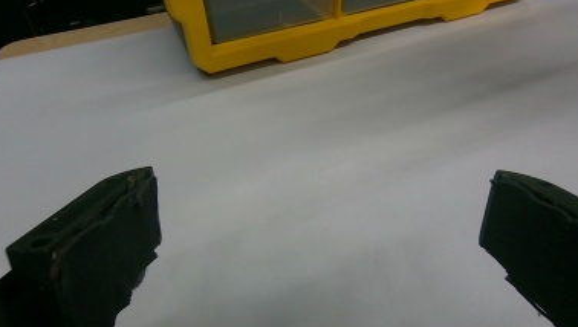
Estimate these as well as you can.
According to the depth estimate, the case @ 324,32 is 30 cm from the camera.
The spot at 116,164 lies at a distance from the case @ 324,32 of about 20 cm.
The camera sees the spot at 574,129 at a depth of 23 cm.
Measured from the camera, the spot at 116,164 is 22 cm away.
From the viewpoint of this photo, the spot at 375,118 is 24 cm away.
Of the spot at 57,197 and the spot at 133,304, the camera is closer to the spot at 133,304.
